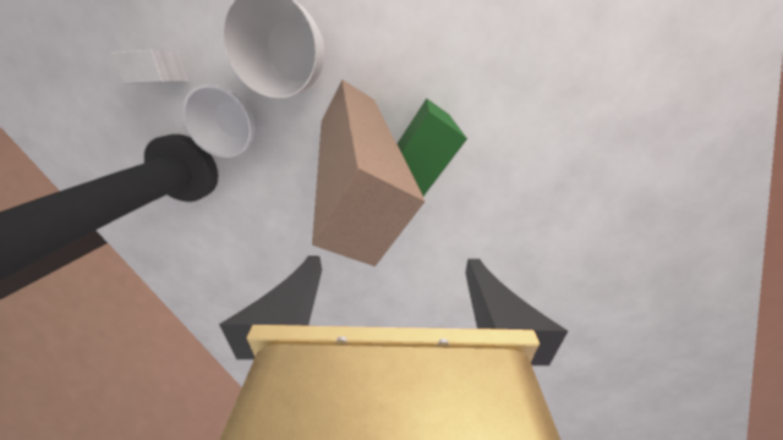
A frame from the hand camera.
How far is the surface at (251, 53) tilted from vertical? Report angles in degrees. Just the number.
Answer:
16
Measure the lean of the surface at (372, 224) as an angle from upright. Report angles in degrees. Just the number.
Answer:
72
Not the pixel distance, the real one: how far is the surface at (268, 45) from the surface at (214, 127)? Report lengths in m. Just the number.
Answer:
0.123
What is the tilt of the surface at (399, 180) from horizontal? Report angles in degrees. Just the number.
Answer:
90
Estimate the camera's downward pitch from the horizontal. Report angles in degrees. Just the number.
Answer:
64
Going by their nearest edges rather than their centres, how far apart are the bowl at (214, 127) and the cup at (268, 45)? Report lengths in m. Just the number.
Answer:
0.035
